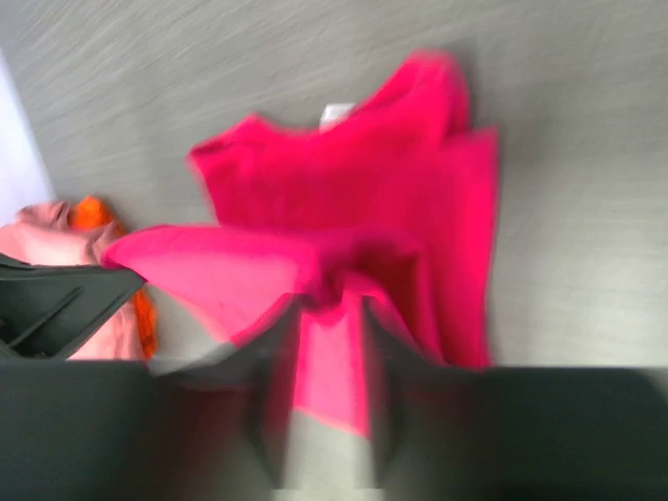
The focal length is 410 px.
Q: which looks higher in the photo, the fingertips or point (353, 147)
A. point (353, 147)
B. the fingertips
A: A
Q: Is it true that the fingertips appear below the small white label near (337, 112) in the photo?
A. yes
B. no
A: A
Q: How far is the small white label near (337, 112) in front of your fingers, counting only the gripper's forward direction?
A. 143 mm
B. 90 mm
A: A
